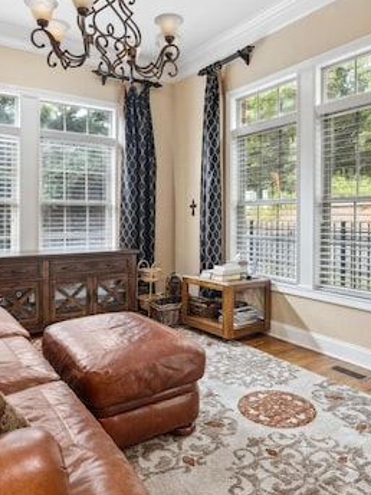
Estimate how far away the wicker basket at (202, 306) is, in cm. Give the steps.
Edge pixels: (188, 305), (220, 310)
Physical span: about 32.1 cm
Apparent span = sqrt((220 - 188)^2 + (310 - 305)^2) = 32 px
Focal length: about 410 px
Depth = focal length * physical span / apparent span = 410 * 32.1 / 32 = 411.3 cm
